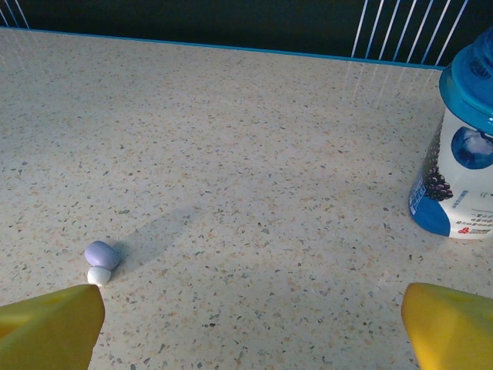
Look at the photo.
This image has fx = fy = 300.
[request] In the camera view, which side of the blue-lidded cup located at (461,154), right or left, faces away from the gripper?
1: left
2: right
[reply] 2
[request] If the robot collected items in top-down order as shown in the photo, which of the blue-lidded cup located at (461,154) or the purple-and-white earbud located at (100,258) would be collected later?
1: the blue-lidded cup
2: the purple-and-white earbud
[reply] 2
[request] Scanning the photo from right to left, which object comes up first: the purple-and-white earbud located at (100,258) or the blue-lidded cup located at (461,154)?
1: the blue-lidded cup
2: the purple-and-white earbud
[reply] 1
